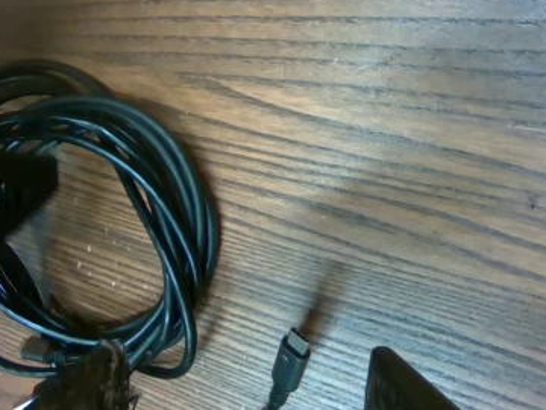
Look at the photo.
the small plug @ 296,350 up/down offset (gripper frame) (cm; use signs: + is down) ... 6.5
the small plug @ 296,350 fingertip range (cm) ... 10.1
